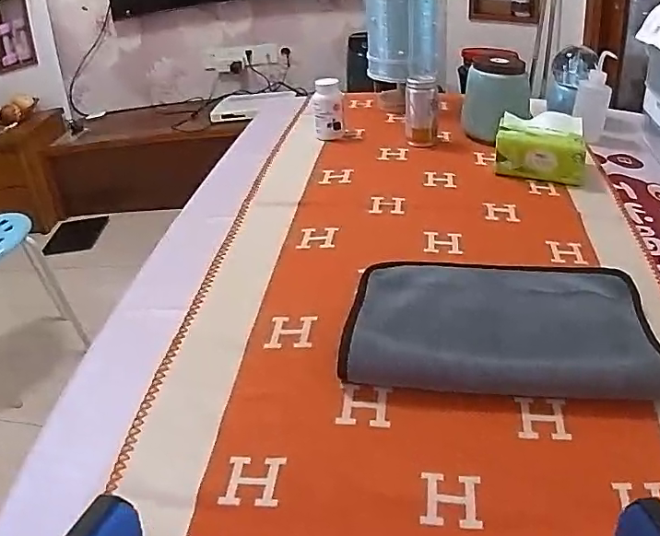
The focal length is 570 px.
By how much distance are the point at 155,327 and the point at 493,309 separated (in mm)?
345

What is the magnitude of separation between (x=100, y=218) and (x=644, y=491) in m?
2.50

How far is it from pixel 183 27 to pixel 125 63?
34.6cm

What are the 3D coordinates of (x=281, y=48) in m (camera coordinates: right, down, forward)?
(-0.222, -0.972, 2.366)

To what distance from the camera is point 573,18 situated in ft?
6.25

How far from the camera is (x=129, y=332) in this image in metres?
0.57

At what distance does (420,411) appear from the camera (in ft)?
1.48

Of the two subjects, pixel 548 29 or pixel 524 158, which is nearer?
pixel 524 158

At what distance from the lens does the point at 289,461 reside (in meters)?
0.42

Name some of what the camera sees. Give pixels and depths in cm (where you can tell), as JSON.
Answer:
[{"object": "grey towel", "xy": [500, 331], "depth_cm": 50.7}, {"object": "green tissue box", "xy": [542, 156], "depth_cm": 76.6}, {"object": "water dispenser", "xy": [404, 31]}]

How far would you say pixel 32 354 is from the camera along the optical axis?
67.67 inches

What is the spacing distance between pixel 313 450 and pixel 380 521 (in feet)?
0.27

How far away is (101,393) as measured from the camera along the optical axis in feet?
1.63

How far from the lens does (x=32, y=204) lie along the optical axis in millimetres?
2368

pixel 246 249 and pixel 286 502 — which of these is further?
pixel 246 249

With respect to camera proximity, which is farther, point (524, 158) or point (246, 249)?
point (524, 158)

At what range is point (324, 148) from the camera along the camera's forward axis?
3.046 ft

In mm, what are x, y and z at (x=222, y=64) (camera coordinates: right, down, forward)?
(-491, -927, 2431)
